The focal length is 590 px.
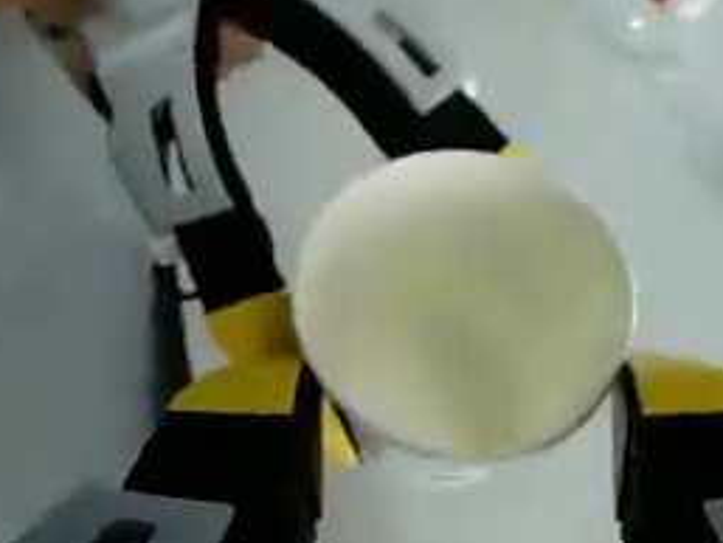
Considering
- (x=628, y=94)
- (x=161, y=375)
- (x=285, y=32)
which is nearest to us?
(x=285, y=32)

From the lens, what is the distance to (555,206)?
0.373ft

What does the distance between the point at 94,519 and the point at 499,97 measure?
0.42 meters

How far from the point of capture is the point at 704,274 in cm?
32.4

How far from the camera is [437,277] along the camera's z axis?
4.25 inches

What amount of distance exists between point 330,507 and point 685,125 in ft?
1.23

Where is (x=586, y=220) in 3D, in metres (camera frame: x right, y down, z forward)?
(0.045, -0.009, 0.114)

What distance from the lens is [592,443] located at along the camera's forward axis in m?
0.27

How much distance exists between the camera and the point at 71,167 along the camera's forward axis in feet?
1.30

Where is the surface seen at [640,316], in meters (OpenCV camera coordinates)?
(0.157, 0.033, 0.320)

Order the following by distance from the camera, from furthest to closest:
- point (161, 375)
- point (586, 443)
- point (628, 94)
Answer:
point (628, 94)
point (161, 375)
point (586, 443)

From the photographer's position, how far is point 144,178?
5.50 inches

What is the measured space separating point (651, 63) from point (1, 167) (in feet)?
1.80

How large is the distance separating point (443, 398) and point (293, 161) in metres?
0.32

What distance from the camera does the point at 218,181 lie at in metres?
0.14

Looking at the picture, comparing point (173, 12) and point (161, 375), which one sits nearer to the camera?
point (173, 12)

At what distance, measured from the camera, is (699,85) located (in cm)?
43.6

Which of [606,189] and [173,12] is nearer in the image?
[173,12]

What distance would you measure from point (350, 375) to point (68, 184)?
0.35 m

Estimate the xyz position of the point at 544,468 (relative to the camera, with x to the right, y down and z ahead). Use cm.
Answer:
(8.1, 9.8, 26.7)

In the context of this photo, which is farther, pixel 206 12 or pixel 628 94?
pixel 628 94

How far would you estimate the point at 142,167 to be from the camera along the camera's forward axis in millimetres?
140
